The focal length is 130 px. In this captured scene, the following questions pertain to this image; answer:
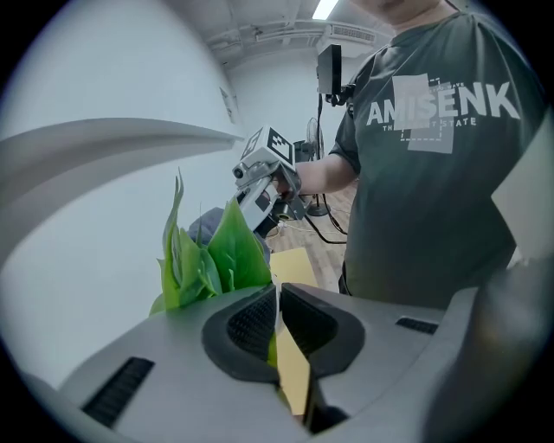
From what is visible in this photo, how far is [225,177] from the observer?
135.2 centimetres

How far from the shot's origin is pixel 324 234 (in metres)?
1.675

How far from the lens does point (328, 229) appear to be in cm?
173.8

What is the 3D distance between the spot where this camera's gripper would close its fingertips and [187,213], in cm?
80.0

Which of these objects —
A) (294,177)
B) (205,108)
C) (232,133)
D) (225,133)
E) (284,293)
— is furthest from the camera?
(232,133)

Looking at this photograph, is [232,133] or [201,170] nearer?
[201,170]

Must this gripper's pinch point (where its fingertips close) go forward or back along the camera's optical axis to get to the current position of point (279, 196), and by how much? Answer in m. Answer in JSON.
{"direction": "forward", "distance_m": 0.104}

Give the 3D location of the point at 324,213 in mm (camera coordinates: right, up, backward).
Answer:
(750, 114, -2039)

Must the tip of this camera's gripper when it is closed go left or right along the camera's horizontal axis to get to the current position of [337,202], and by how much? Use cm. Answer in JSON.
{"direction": "right", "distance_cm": 106.6}

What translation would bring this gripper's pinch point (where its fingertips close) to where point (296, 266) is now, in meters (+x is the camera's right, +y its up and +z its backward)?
(0.075, -0.148, -0.443)

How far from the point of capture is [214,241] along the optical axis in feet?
0.352

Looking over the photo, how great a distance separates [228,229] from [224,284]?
0.050 metres

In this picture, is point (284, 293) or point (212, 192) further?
point (212, 192)

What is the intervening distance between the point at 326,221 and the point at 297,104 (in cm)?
233.1

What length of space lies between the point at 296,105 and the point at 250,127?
3.342ft

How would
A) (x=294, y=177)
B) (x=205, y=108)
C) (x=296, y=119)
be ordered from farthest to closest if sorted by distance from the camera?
(x=296, y=119) → (x=205, y=108) → (x=294, y=177)

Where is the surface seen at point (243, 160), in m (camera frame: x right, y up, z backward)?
(-0.055, 0.097, -0.197)

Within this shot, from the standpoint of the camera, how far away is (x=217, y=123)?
3.394 ft

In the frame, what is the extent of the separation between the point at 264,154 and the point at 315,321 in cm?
19.0

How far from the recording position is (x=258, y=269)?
10.5 centimetres

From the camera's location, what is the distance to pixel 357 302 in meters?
0.060

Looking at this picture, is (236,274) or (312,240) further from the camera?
(312,240)

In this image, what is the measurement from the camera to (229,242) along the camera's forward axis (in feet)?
0.349

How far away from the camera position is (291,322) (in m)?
0.089

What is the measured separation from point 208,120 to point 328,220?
6.223 ft

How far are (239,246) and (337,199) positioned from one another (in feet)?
8.299

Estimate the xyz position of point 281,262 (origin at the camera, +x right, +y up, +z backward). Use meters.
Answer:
(0.019, -0.196, -0.586)
